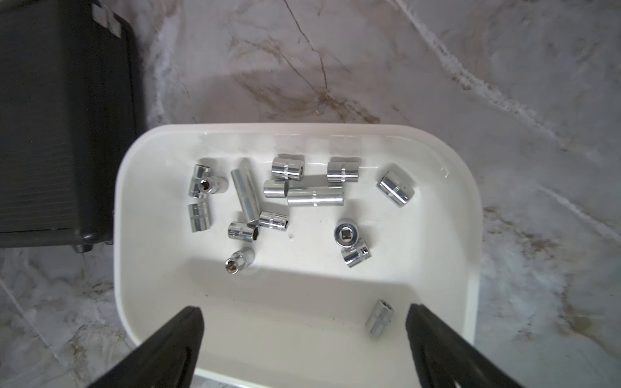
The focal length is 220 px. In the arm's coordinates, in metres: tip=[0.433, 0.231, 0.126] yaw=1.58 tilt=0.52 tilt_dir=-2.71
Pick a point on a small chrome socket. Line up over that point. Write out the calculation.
Small chrome socket: pixel (242, 257)
Going straight down, the gripper lands at: (333, 254)
Offset right in the picture ≈ -0.078 m
Offset up in the picture ≈ -0.002 m
Picture right, in the arm's axes = (cos(yaw), sin(yaw)) = (cos(1.58), sin(1.58)) = (-0.009, 1.000)
Picture up, in the arm's axes = (-sin(yaw), cos(yaw)) = (-1.000, -0.009)
Move = offset right * picture right + offset up * picture up = -0.078 * (-0.009, 1.000) + (-0.002) * (-1.000, -0.009) = (0.003, -0.078) m
Target = tip + move = (0.433, 0.231) + (0.003, -0.078) = (0.436, 0.153) m
Distance to move = sqrt(0.003^2 + (-0.078)^2) = 0.078 m
Lined up to begin with (within 0.02 m)? 0.078 >= 0.02, so no
